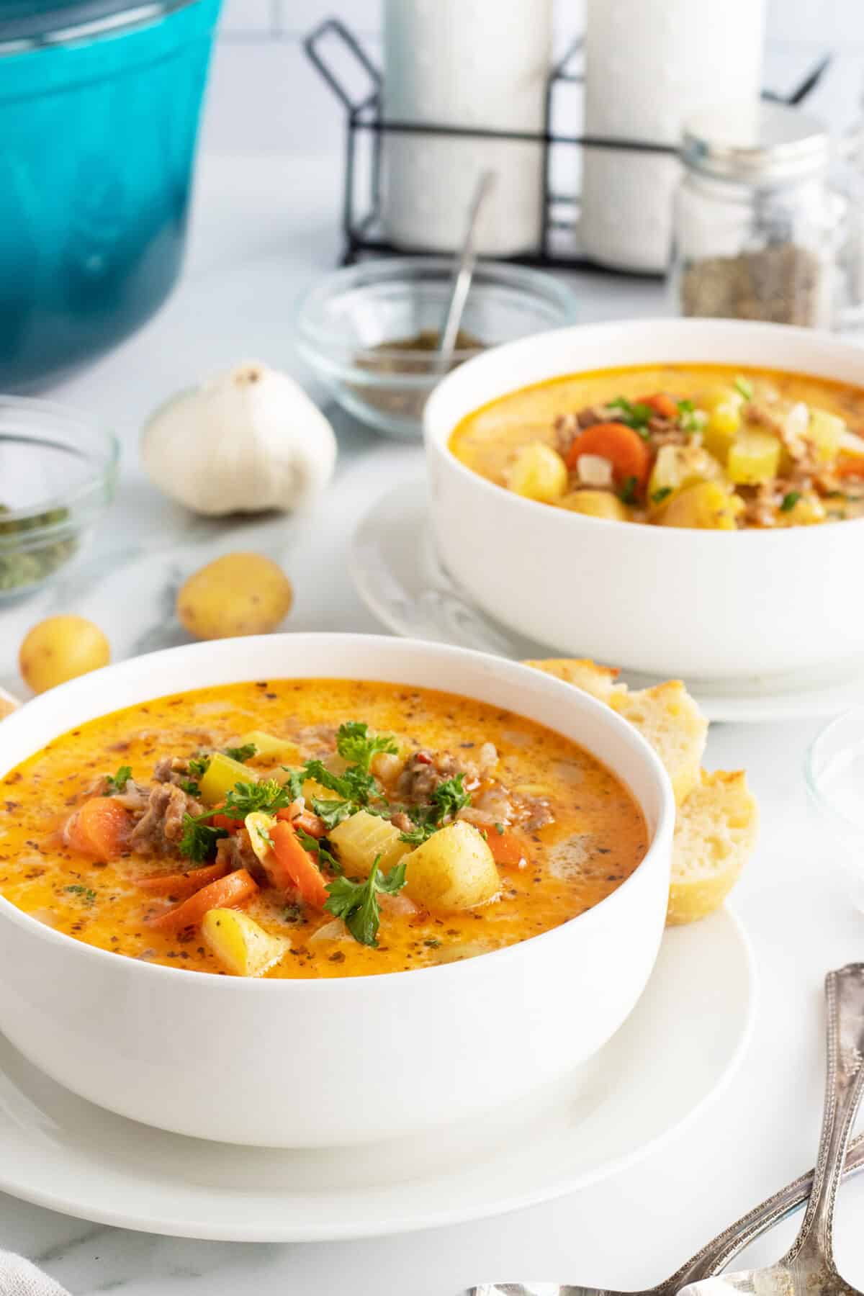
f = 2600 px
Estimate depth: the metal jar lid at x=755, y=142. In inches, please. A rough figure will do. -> 34 in
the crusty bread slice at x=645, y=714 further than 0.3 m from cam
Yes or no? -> yes
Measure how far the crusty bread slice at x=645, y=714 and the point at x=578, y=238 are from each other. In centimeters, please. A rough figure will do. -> 41 cm
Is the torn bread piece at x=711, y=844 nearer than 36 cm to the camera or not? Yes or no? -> no
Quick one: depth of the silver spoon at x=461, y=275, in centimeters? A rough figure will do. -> 89 cm
